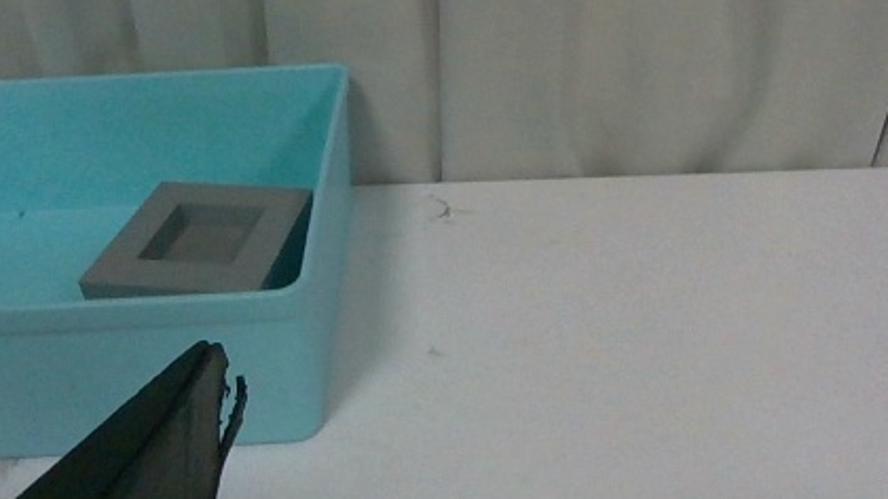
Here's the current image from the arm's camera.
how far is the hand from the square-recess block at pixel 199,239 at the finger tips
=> 37.7 centimeters.
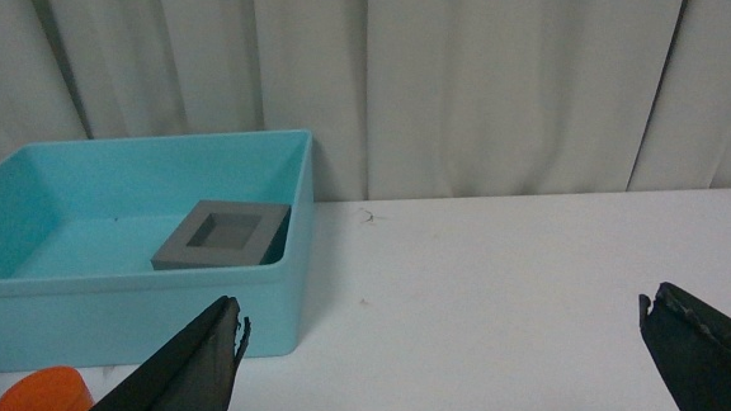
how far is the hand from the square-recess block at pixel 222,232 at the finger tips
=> 38.2 centimeters.
